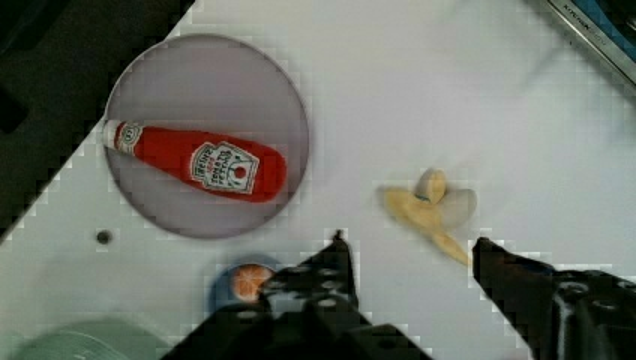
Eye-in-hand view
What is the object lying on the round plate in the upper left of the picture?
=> A red ketchup bottle
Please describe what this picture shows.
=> The picture shows a white surface viewed from above, with a red ketchup bottle on a round greyish plate, a pale yellow banana-like object to the right, a blue container holding something orange, and dark gripper fingers at the lower edge.
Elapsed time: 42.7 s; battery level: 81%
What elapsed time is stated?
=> 42.7 s
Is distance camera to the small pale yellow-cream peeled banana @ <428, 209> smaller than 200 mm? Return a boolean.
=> False
